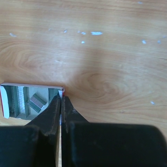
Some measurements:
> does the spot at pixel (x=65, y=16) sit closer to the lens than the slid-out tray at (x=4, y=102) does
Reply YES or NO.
YES
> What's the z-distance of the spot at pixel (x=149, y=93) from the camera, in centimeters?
14.0 cm
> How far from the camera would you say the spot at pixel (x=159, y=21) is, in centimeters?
12.2 cm
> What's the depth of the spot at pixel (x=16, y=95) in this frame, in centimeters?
14.9 cm
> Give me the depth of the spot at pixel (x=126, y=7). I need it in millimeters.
121 mm
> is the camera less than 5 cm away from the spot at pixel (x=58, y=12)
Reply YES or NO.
NO
